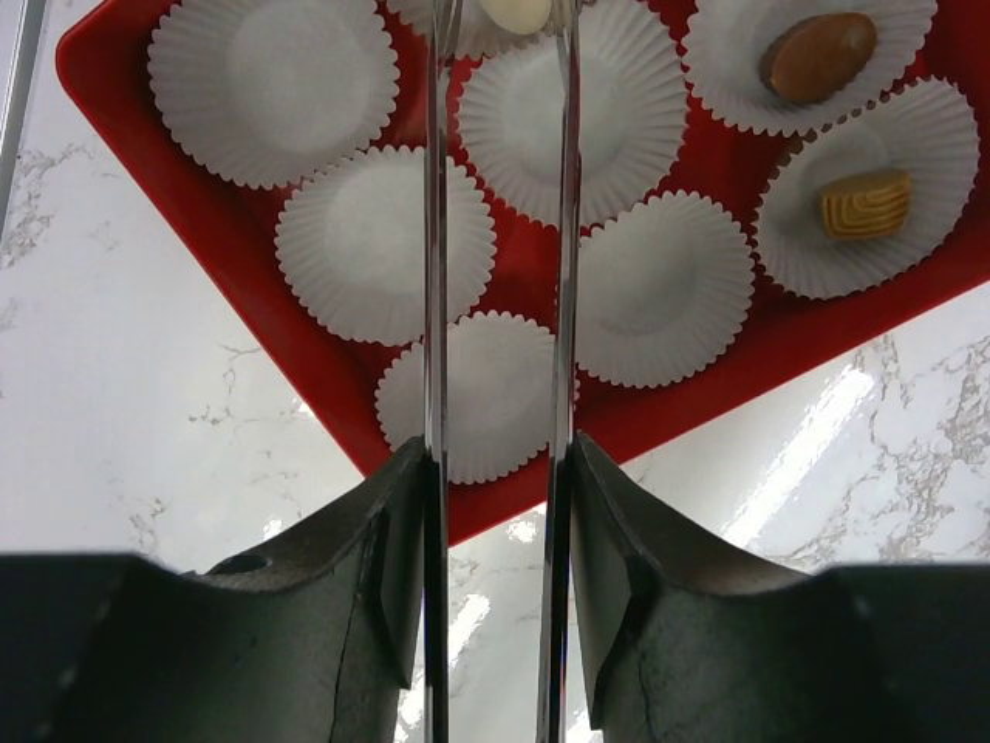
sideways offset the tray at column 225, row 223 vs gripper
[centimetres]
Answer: Left 9.5cm.
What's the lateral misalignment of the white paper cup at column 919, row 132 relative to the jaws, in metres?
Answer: Right 0.145m.
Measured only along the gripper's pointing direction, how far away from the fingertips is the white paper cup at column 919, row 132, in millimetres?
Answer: 114mm.
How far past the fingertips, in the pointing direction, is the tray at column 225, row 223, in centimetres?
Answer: 9.4cm.
